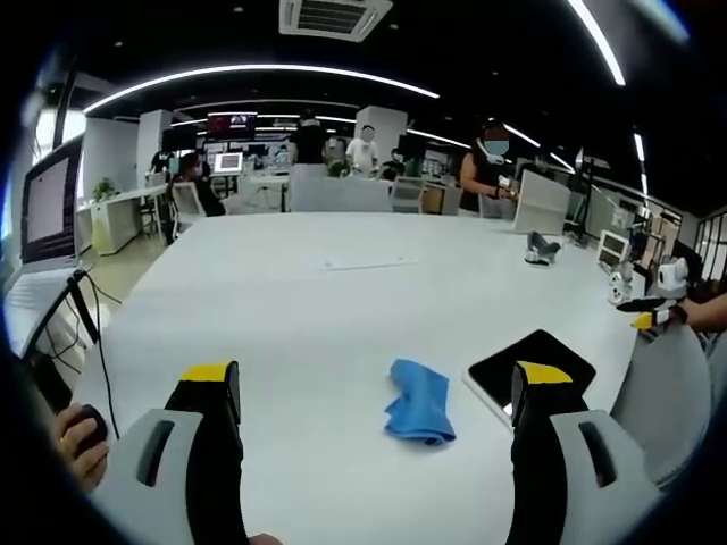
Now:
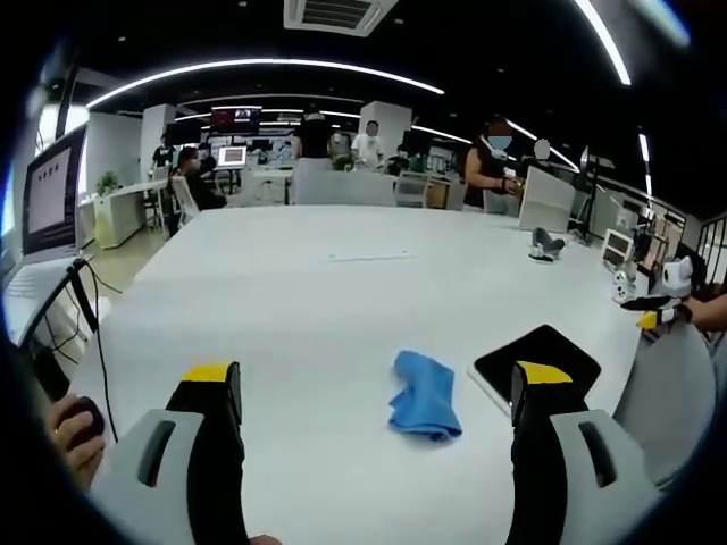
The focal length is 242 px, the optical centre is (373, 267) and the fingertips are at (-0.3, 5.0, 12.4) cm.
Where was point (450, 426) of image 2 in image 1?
[444, 431]
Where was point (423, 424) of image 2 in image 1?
[418, 430]
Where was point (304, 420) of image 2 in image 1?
[303, 426]
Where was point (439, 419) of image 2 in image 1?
[433, 425]
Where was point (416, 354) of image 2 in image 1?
[411, 362]
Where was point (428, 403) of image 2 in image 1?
[423, 410]
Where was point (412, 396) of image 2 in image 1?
[407, 403]
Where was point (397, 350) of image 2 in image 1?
[392, 358]
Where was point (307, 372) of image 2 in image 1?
[304, 379]
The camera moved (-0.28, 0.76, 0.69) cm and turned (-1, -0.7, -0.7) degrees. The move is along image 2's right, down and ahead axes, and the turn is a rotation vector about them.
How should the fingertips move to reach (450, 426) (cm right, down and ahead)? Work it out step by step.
In image 1: (444, 431)
Lens distortion: too large to triangulate
Depth by eye ≈ 18.6 cm
Right of the camera ≈ 7.3 cm
Down from the camera ≈ 15.2 cm
Offset = (right, down, depth) − fingertips = (7.3, 15.2, 18.6) − (-0.3, 5.0, 12.4) = (7.6, 10.2, 6.2) cm
Between the fingers? no
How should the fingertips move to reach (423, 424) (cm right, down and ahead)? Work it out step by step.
In image 1: (418, 430)
Lens distortion: too large to triangulate
Depth by eye ≈ 19.4 cm
Right of the camera ≈ 4.8 cm
Down from the camera ≈ 15.1 cm
Offset = (right, down, depth) − fingertips = (4.8, 15.1, 19.4) − (-0.3, 5.0, 12.4) = (5.1, 10.1, 7.0) cm
Between the fingers? no
